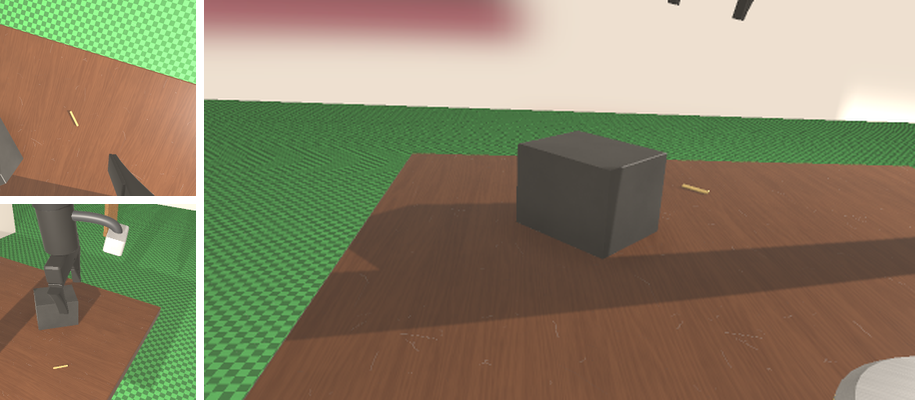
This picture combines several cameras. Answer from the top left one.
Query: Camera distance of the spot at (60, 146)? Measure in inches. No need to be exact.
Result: approximately 13 inches
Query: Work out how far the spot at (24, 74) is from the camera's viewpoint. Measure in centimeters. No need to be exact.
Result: approximately 30 centimeters
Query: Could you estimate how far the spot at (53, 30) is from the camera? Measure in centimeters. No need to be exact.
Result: approximately 102 centimeters
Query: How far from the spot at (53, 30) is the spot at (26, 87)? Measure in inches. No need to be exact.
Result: approximately 33 inches
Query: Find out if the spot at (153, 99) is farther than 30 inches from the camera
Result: no
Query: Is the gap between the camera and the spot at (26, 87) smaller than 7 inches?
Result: no
